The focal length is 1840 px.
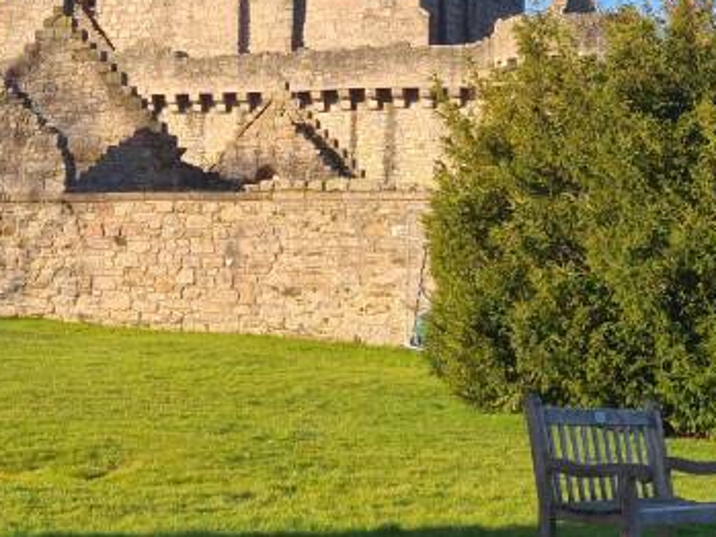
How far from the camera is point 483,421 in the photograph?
1952 cm

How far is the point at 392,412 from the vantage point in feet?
63.9

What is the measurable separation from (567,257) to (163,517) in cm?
905

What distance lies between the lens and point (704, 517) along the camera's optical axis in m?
12.2

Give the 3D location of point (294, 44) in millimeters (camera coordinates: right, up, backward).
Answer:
(-1787, 6340, -51668)

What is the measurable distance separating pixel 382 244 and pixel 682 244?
7.25 m

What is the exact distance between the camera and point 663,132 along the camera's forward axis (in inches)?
803

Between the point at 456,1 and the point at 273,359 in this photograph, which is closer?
the point at 273,359

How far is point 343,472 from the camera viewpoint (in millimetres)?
15439

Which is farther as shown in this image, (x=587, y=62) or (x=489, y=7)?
(x=489, y=7)

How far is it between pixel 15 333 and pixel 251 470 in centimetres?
1131

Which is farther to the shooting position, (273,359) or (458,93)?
(458,93)

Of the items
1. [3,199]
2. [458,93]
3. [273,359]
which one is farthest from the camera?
[458,93]

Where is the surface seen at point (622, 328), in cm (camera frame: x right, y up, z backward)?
(284, -65, -2005)

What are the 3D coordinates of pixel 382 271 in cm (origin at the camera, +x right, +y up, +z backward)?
(35, -4, -2621)

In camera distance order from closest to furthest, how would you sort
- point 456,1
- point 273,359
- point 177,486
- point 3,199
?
point 177,486 → point 273,359 → point 3,199 → point 456,1

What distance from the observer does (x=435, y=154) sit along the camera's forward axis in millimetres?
39363

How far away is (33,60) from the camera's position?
33378 millimetres

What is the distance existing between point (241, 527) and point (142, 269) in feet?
50.0

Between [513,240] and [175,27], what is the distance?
34352 mm

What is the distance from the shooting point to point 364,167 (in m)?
40.7

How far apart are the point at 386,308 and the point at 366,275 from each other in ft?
1.86

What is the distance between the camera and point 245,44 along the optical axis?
52.1 m
